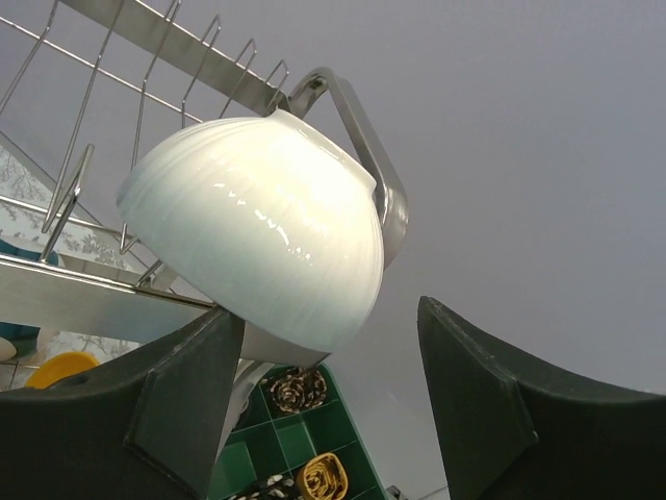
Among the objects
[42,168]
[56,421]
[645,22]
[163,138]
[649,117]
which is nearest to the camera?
[56,421]

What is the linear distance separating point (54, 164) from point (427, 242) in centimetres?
54.6

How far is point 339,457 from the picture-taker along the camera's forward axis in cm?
54.7

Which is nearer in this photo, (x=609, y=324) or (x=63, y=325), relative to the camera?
(x=63, y=325)

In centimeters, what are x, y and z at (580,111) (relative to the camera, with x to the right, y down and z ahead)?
(23.7, -13.7, 38.8)

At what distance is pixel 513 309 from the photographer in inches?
19.21

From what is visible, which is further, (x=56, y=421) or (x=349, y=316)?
(x=349, y=316)

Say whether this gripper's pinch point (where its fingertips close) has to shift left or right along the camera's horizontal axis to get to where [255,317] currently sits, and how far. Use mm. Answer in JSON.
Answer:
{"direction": "left", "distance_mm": 24}

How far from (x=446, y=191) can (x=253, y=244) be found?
14.55 inches

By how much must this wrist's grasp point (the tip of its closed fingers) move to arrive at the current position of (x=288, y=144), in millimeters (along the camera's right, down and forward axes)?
(-15, -60, 3)

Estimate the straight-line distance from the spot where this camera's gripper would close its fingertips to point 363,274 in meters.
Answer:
0.020

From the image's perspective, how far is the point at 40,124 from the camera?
57.2 cm

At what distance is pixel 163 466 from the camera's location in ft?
0.265

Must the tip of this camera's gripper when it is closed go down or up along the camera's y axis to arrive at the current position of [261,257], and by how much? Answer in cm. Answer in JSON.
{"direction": "up", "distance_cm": 1.8}

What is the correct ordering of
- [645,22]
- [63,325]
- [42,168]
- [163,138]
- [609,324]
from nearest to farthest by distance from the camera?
1. [63,325]
2. [645,22]
3. [609,324]
4. [163,138]
5. [42,168]

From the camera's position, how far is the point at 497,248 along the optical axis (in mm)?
465

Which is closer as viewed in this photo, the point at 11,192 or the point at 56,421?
the point at 56,421

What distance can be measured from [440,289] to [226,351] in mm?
418

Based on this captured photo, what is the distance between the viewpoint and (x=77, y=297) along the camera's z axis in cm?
13.1

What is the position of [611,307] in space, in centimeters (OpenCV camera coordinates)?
(30.7, 5.9, 44.7)

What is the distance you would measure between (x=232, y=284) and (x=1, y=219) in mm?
539

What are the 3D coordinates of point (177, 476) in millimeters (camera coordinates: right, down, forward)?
(-34, 48, 88)

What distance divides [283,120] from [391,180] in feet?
0.305

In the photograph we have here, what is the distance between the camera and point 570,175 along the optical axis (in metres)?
0.412

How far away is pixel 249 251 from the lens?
0.420 ft

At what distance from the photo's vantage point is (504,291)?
483mm

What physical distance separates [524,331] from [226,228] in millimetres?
464
